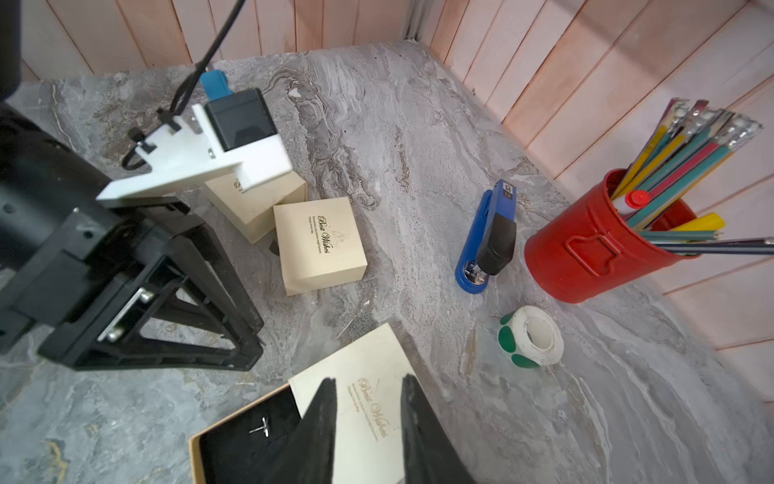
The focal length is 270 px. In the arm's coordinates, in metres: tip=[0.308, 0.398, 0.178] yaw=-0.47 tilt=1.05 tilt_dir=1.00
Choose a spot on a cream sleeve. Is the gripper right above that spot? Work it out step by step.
Cream sleeve: at (368, 402)
Going straight down, the gripper lands at: (342, 411)
Gap right in the image ≈ 0.020 m
Gap up in the image ≈ 0.005 m
Image right, in the arm's axes = (cos(yaw), sin(yaw)) = (cos(-0.47), sin(-0.47)) = (0.892, -0.453)
Image up, in the arm's axes = (-sin(yaw), cos(yaw)) = (0.453, 0.892)
Move = gap right × image right + gap up × image up = 0.020 × (0.892, -0.453) + 0.005 × (0.453, 0.892) = (0.020, -0.005) m
Goal = tip + move = (0.308, 0.398) + (0.020, -0.005) = (0.328, 0.393) m
Distance to move = √(0.020² + (-0.005)²) = 0.021 m
Lined up (within 0.02 m)? 0.021 ≥ 0.02, so no
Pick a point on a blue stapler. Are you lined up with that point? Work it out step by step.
Blue stapler: at (488, 243)
Going straight down, the gripper lands at: (342, 411)
Gap right in the image ≈ 0.136 m
Gap up in the image ≈ 0.138 m
Image right, in the arm's axes = (cos(yaw), sin(yaw)) = (cos(-0.47), sin(-0.47)) = (0.892, -0.453)
Image up, in the arm's axes = (-sin(yaw), cos(yaw)) = (0.453, 0.892)
Move = gap right × image right + gap up × image up = 0.136 × (0.892, -0.453) + 0.138 × (0.453, 0.892) = (0.184, 0.061) m
Goal = tip + move = (0.308, 0.398) + (0.184, 0.061) = (0.492, 0.459) m
Distance to move = √(0.184² + 0.061²) = 0.194 m
Lined up (within 0.02 m)? 0.194 ≥ 0.02, so no
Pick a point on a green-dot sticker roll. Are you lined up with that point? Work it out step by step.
Green-dot sticker roll: at (531, 334)
Going straight down, the gripper lands at: (342, 411)
Gap right in the image ≈ 0.186 m
Gap up in the image ≈ 0.065 m
Image right, in the arm's axes = (cos(yaw), sin(yaw)) = (cos(-0.47), sin(-0.47)) = (0.892, -0.453)
Image up, in the arm's axes = (-sin(yaw), cos(yaw)) = (0.453, 0.892)
Move = gap right × image right + gap up × image up = 0.186 × (0.892, -0.453) + 0.065 × (0.453, 0.892) = (0.195, -0.026) m
Goal = tip + move = (0.308, 0.398) + (0.195, -0.026) = (0.503, 0.372) m
Distance to move = √(0.195² + (-0.026)²) = 0.197 m
Lined up (within 0.02 m)? 0.197 ≥ 0.02, so no
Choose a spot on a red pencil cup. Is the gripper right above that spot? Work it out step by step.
Red pencil cup: at (595, 247)
Going straight down, the gripper lands at: (342, 411)
Gap right in the image ≈ 0.233 m
Gap up in the image ≈ 0.129 m
Image right, in the arm's axes = (cos(yaw), sin(yaw)) = (cos(-0.47), sin(-0.47)) = (0.892, -0.453)
Image up, in the arm's axes = (-sin(yaw), cos(yaw)) = (0.453, 0.892)
Move = gap right × image right + gap up × image up = 0.233 × (0.892, -0.453) + 0.129 × (0.453, 0.892) = (0.266, 0.010) m
Goal = tip + move = (0.308, 0.398) + (0.266, 0.010) = (0.574, 0.408) m
Distance to move = √(0.266² + 0.010²) = 0.266 m
Lined up (within 0.02 m)? 0.266 ≥ 0.02, so no
